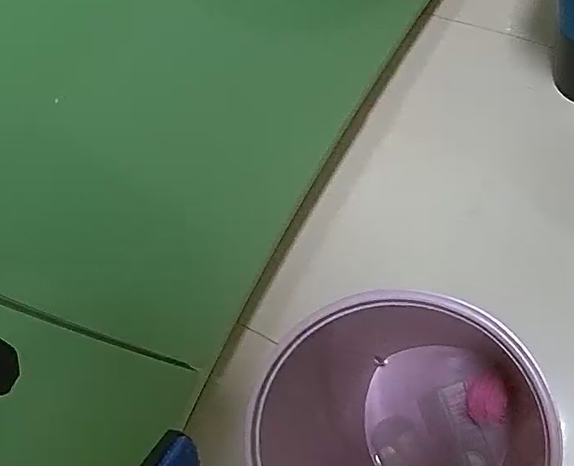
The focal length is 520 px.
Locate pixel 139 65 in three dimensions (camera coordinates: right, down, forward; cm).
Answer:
(-12.3, -13.6, 39.6)

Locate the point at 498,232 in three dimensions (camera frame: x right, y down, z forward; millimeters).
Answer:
(265, -4, 614)

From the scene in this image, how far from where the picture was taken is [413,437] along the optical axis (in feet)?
1.523

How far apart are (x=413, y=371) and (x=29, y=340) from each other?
355 mm

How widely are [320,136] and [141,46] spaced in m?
0.323

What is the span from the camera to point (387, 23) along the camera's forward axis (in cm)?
68.6

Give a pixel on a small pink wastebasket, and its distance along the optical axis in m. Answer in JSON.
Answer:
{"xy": [309, 421], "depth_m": 0.402}

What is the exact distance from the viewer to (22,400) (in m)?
0.398

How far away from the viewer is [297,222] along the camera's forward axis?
2.395 ft

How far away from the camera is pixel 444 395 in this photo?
18.17 inches

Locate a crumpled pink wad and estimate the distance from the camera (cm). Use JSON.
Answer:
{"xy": [488, 400], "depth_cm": 43.3}

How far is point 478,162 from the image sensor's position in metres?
0.664

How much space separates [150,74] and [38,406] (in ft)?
0.990

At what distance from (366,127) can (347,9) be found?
7.98 inches

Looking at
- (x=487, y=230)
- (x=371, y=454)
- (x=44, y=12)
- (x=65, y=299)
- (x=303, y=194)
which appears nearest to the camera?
(x=44, y=12)

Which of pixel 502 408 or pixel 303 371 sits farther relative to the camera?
pixel 502 408

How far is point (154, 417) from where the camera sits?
1.885 ft

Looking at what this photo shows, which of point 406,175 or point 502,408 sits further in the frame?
point 406,175

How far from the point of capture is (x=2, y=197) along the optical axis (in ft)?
1.097
